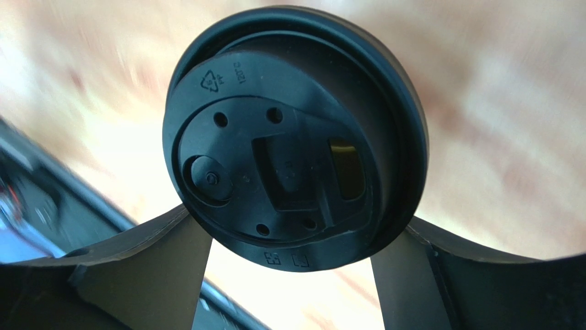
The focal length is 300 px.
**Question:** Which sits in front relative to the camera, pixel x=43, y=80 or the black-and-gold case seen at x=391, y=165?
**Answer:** Not in view.

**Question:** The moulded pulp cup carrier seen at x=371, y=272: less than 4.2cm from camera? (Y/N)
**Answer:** Moulded pulp cup carrier not visible.

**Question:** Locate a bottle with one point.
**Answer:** Can't see any bottle.

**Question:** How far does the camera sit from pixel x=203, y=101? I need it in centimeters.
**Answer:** Approximately 8cm.

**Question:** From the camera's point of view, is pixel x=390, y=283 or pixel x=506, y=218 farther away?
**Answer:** Pixel x=506, y=218.

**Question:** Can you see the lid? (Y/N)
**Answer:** Y.

